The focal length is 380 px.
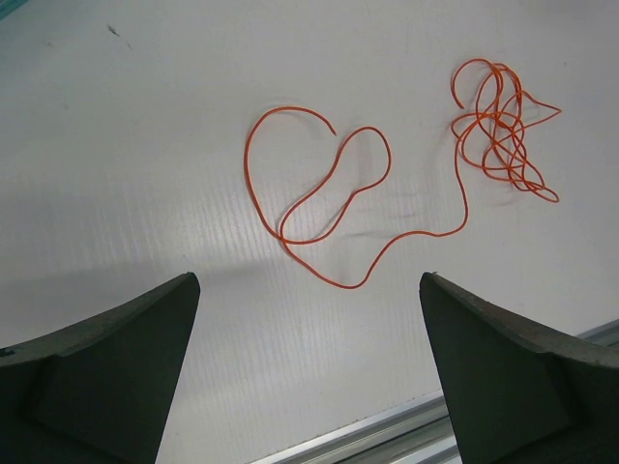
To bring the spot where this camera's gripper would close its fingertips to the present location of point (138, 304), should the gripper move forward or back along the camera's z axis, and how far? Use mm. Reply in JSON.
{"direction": "back", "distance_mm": 42}

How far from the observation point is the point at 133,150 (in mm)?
215

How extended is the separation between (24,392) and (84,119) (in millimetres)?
188

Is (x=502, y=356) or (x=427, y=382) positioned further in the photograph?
(x=427, y=382)

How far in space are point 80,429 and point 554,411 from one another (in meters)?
0.090

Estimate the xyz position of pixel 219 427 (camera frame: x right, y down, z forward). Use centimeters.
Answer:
(-5.8, 11.8, 23.5)

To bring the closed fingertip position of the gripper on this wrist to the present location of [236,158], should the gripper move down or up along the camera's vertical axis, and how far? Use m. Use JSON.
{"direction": "up", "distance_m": 0.067}

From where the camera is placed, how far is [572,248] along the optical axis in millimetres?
360

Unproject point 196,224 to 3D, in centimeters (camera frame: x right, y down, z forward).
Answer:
(-7.0, -0.8, 22.9)

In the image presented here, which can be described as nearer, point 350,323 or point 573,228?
point 350,323

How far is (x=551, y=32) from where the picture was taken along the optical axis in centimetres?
34.8

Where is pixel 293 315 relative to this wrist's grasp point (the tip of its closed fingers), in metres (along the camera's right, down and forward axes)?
(-0.011, 0.035, 0.104)

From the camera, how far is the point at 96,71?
20.8 centimetres

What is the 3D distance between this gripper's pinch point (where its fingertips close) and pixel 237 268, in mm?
100

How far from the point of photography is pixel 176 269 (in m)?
0.225

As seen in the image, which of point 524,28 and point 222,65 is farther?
point 524,28

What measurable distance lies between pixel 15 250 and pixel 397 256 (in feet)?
0.774

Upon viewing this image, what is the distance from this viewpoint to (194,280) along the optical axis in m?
0.147

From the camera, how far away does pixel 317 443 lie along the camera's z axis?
0.858 feet

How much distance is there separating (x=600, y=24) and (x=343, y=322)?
15.50 inches

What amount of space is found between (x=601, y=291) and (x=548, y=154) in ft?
0.503

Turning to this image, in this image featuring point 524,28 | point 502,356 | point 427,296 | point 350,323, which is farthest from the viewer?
point 524,28

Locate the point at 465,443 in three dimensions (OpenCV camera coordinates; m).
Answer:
(0.044, 0.058, 0.107)

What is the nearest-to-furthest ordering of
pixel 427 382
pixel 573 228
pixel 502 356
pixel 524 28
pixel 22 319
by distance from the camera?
pixel 502 356 < pixel 22 319 < pixel 427 382 < pixel 524 28 < pixel 573 228

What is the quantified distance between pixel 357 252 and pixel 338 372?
85 mm

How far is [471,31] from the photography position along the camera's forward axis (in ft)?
1.023

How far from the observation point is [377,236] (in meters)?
0.278
